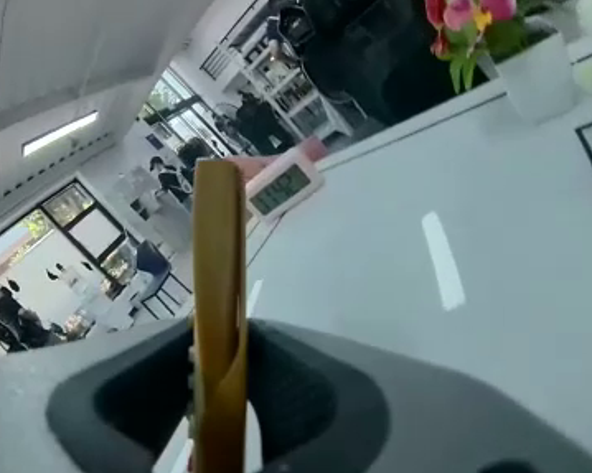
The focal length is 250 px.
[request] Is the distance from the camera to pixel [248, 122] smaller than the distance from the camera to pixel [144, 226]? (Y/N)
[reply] Y
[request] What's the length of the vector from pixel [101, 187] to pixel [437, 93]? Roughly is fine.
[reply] 16 feet
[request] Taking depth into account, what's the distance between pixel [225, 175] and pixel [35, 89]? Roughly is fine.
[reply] 11 feet
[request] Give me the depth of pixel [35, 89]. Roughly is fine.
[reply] 4 feet
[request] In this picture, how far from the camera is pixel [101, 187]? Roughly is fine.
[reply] 11 feet
